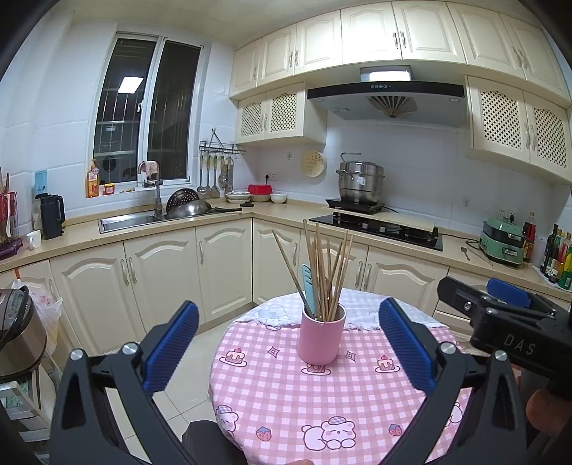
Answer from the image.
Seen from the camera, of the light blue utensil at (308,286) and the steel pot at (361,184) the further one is the steel pot.
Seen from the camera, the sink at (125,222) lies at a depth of 1085 mm.
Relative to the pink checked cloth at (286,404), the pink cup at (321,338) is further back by 72 mm.
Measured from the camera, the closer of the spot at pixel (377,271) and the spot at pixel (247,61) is the spot at pixel (377,271).
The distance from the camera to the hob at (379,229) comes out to 1086 mm.
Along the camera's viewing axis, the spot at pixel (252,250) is 1566 mm out.
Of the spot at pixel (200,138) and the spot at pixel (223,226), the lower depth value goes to the spot at pixel (223,226).
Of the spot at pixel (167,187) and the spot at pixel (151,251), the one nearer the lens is the spot at pixel (151,251).
